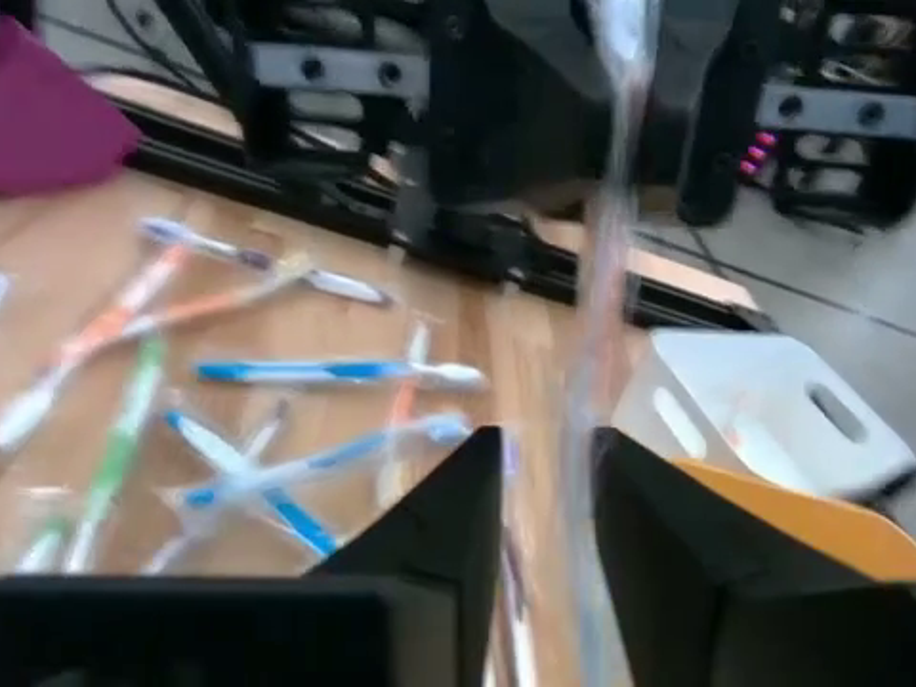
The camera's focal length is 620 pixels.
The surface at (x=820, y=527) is 6 centimetres above the work surface.
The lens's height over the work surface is 29 centimetres.
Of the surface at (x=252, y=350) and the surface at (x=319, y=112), the surface at (x=252, y=350) is lower.
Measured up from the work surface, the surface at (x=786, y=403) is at 4 centimetres.
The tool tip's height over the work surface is 21 centimetres.
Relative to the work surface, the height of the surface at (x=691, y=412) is 7 centimetres.
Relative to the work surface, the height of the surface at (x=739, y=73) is 27 centimetres.
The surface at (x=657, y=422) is 4 centimetres above the work surface.
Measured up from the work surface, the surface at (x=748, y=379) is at 5 centimetres.
